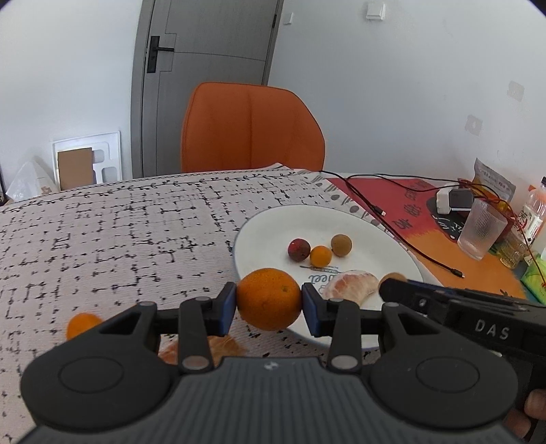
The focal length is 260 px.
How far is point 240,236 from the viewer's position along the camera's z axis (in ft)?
0.812

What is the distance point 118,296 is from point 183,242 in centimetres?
10.0

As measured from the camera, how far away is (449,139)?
0.644 metres

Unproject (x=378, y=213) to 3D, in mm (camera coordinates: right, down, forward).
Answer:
(202, -26, 445)

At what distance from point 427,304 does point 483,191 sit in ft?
2.009

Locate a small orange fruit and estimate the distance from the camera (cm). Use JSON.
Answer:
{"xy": [320, 256], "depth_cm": 27.1}

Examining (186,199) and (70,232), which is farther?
(186,199)

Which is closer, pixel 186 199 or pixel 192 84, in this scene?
pixel 186 199

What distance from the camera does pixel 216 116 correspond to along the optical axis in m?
0.625

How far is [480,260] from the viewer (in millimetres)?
382

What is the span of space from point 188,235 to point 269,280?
185 mm

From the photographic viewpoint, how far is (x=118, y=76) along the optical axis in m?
1.076

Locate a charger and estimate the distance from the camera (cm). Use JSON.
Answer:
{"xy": [454, 202], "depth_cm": 49.3}

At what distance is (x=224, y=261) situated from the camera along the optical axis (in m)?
0.269

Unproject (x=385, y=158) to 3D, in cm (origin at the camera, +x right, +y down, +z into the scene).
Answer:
(45.4, -27.2, 90.7)

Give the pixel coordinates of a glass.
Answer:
[481, 229]

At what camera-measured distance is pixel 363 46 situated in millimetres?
838

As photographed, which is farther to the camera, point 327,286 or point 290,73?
point 290,73

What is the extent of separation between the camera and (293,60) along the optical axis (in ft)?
4.140

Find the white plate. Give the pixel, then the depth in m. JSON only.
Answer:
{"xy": [259, 235], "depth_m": 0.273}

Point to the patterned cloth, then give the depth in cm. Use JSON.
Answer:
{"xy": [102, 246], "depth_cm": 24.4}

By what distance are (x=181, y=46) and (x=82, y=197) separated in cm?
132.9

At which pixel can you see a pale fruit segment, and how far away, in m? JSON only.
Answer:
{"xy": [218, 350], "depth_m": 0.169}
